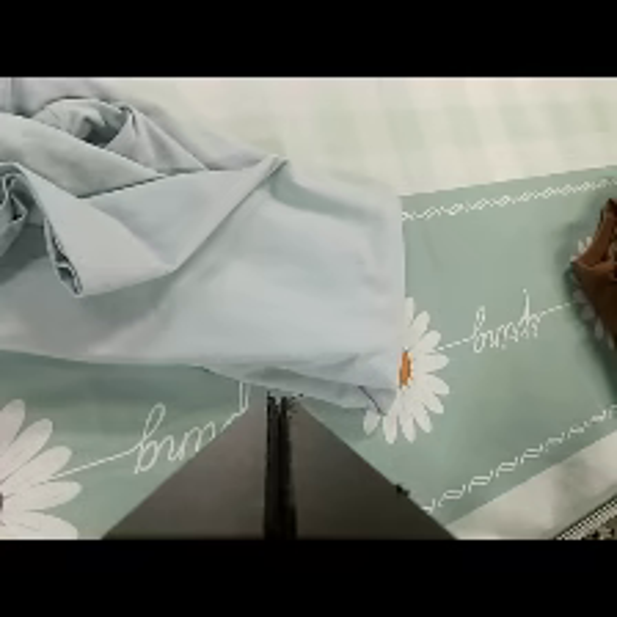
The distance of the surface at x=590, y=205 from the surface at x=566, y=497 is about 31.4 cm.
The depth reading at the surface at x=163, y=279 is 43.2 cm.
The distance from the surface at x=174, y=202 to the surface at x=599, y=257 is 45.2 cm.
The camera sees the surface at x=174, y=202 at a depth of 44.8 cm.
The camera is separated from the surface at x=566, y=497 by 59.2 cm.
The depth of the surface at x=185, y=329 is 43.2 cm.
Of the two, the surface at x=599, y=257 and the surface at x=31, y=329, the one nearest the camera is the surface at x=31, y=329.
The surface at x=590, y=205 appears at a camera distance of 70.8 cm.
